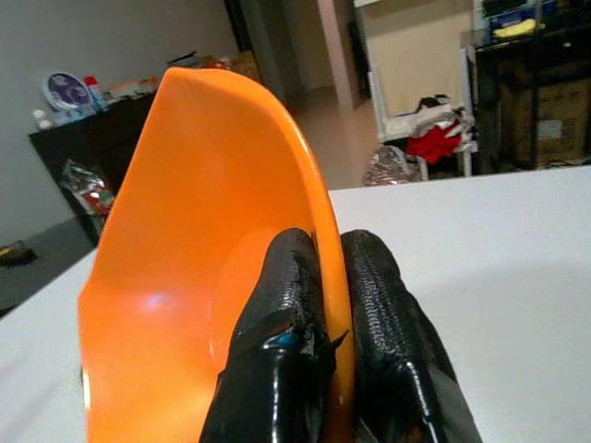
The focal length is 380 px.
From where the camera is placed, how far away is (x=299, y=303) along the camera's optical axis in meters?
0.063

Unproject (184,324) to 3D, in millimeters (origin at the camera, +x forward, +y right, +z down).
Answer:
(189, -57, 54)

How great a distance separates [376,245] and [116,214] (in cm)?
15.3

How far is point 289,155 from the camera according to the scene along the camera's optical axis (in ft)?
0.329

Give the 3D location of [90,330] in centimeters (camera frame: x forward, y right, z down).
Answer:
(19.5, -10.8, 6.0)

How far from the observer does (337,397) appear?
0.061 m

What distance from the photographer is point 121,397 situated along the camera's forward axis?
7.05 inches

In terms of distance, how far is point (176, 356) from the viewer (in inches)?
7.35

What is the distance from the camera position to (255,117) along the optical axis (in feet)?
0.349

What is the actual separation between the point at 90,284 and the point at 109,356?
4.0 centimetres

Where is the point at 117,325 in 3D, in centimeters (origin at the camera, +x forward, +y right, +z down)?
(19.3, -9.3, 5.6)

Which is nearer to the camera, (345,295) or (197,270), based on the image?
(345,295)

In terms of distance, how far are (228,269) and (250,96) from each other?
0.325 ft

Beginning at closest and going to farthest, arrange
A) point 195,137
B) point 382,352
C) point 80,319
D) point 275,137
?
point 382,352 < point 275,137 < point 195,137 < point 80,319

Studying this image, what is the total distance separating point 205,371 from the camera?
0.604ft

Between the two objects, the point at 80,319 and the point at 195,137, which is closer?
the point at 195,137

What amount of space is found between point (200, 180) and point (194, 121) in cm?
3.0

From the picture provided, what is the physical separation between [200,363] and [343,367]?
0.143 m

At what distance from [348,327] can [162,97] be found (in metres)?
0.120

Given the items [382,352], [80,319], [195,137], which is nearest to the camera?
[382,352]

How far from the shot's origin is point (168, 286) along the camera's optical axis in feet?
0.628

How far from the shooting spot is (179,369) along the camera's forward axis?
0.185 m

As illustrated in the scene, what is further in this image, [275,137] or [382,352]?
[275,137]
